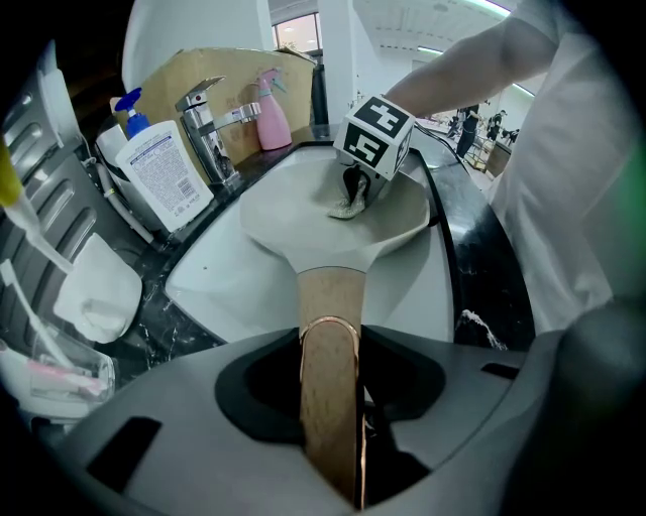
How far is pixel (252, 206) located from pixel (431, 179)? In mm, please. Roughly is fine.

293

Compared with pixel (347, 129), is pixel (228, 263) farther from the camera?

yes

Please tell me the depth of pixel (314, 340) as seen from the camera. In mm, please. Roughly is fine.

80

